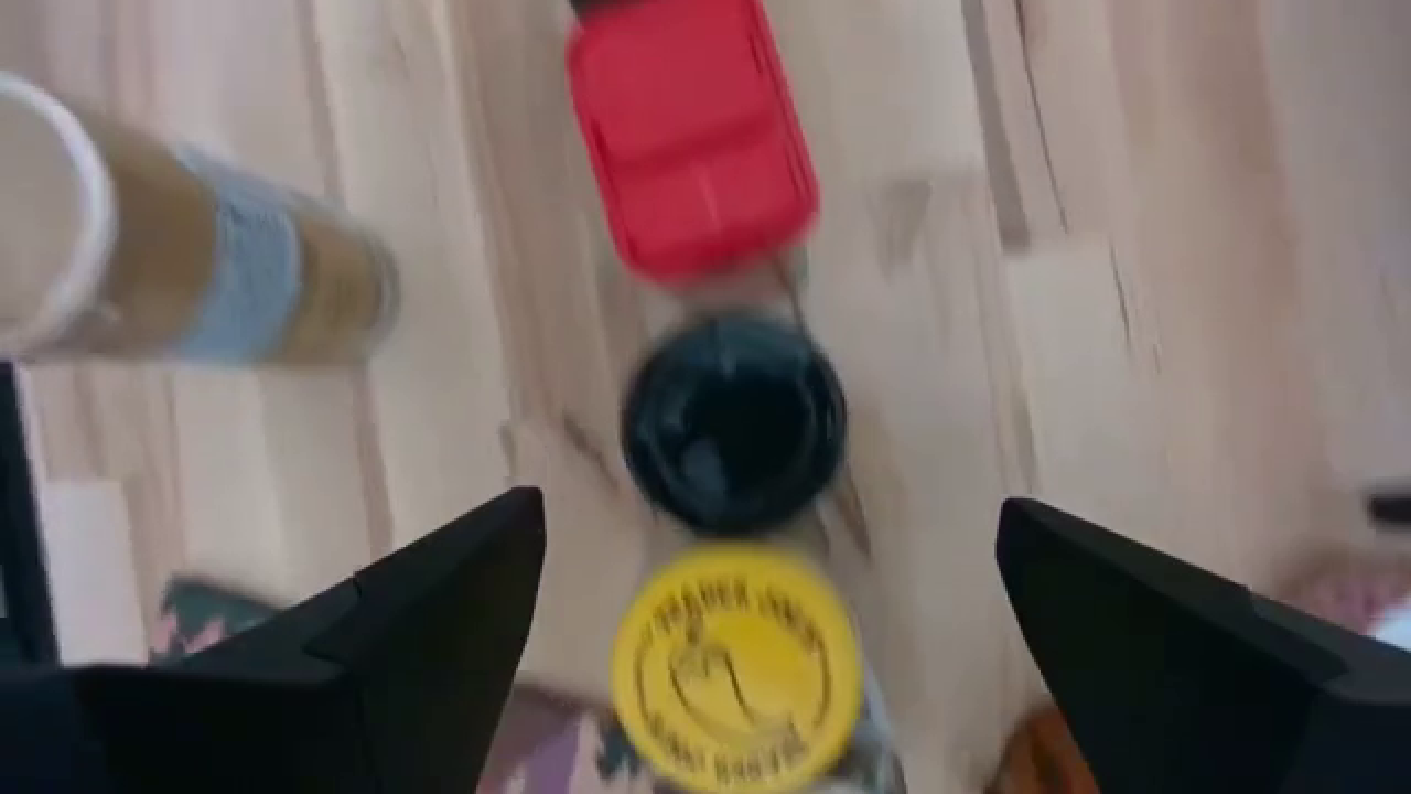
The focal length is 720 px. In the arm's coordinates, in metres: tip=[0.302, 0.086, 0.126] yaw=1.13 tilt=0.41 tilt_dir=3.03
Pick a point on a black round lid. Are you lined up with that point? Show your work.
Black round lid: at (737, 409)
Spot straight below the gripper: (784, 502)
Gap right in the image ≈ -0.009 m
Gap up in the image ≈ 0.018 m
Image right, in the arm's axes = (cos(yaw), sin(yaw)) = (cos(1.13), sin(1.13)) = (0.427, 0.904)
Image up, in the arm's axes = (-sin(yaw), cos(yaw)) = (-0.904, 0.427)
Move = gap right × image right + gap up × image up = -0.009 × (0.427, 0.904) + 0.018 × (-0.904, 0.427) = (-0.020, 0.000) m
New position = tip + move = (0.302, 0.086) + (-0.020, 0.000) = (0.282, 0.086) m
Distance to move = √((-0.020)² + 0.000²) = 0.02000 m
Lined up (within 0.02 m)? 0.02000 ≥ 0.02, so no
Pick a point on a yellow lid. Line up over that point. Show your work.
Yellow lid: at (737, 658)
Spot straight below the gripper: (784, 502)
Gap right in the image ≈ -0.008 m
Gap up in the image ≈ -0.029 m
Image right, in the arm's axes = (cos(yaw), sin(yaw)) = (cos(1.13), sin(1.13)) = (0.427, 0.904)
Image up, in the arm's axes = (-sin(yaw), cos(yaw)) = (-0.904, 0.427)
Move = gap right × image right + gap up × image up = -0.008 × (0.427, 0.904) + (-0.029) × (-0.904, 0.427) = (0.023, -0.020) m
New position = tip + move = (0.302, 0.086) + (0.023, -0.020) = (0.325, 0.066) m
Distance to move = √(0.023² + (-0.020)²) = 0.030 m
Lined up before the move (within 0.02 m)? 0.030 ≥ 0.02, so no
